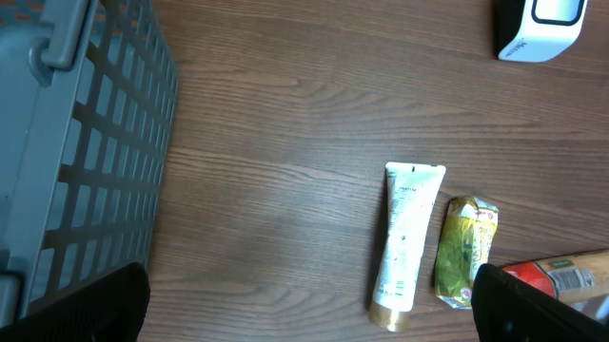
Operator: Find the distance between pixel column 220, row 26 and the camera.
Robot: Around 429mm.
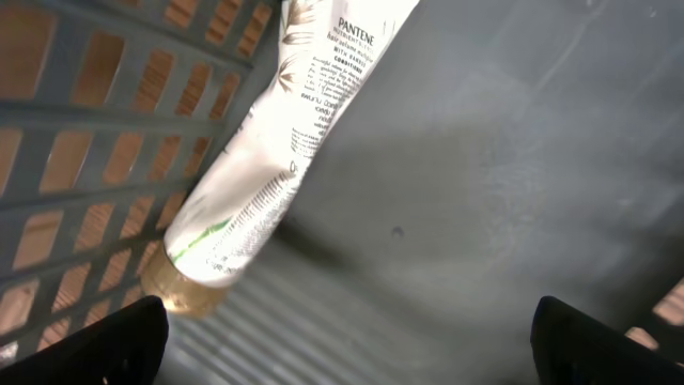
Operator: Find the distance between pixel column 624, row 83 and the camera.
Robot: Around 162mm.
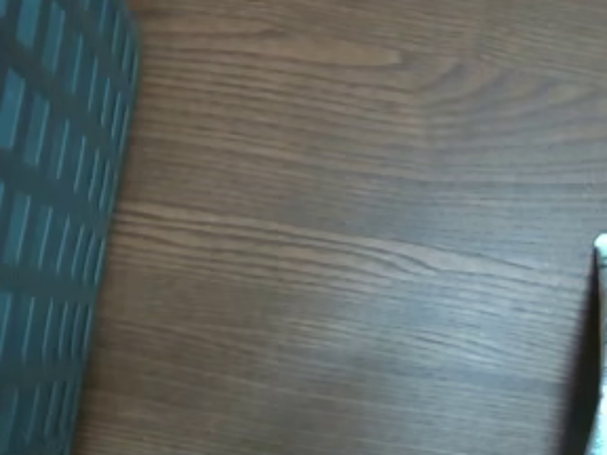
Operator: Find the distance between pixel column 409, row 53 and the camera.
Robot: Around 434mm.
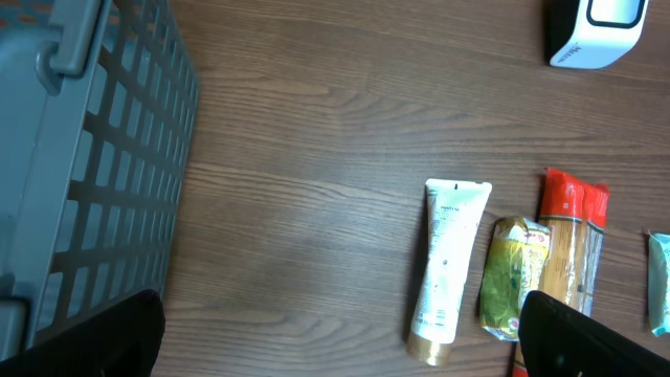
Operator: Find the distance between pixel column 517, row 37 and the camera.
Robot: Around 471mm.
